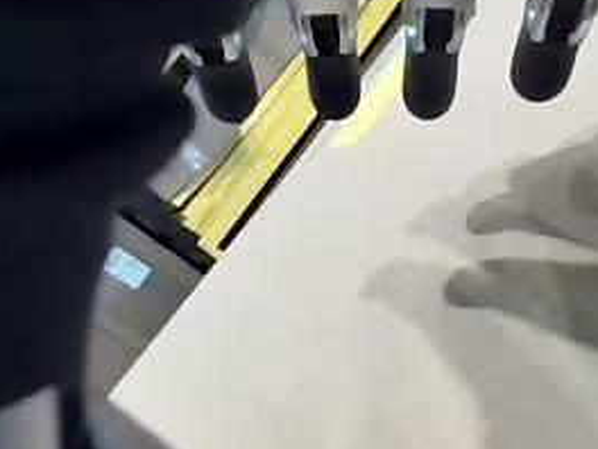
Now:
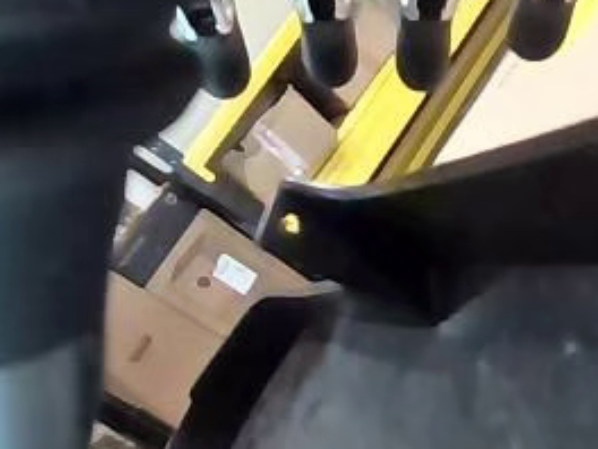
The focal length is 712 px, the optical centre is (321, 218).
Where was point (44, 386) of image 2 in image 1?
on the gripper
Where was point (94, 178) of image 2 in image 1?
on the gripper
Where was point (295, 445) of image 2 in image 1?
out of view
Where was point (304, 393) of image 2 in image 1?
out of view
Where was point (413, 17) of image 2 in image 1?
on the gripper
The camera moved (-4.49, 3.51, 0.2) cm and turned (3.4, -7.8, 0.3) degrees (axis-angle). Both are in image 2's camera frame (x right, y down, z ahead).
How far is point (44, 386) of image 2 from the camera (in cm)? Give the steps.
Match in image 1: it moves with the camera, so can't triangulate
Depth by eye ~ 7.7 cm
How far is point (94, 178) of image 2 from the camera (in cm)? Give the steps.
Match in image 1: it moves with the camera, so can't triangulate
Depth by eye ~ 6.8 cm
